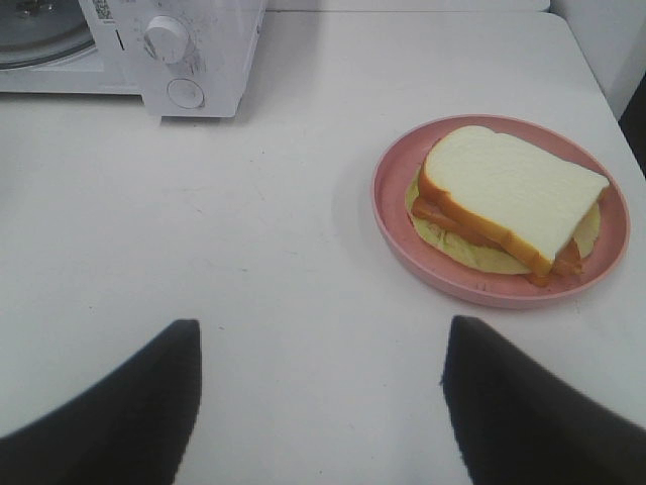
Work out how far the round pink plate seen at (395, 237) is from the camera's viewpoint. Answer in cm.
42.4 centimeters
Would the hand remain short of the sandwich seen at (504, 192) following a 10 centimeters forward move along its axis?
yes
right of the claw: the sandwich seen at (504, 192)?
yes
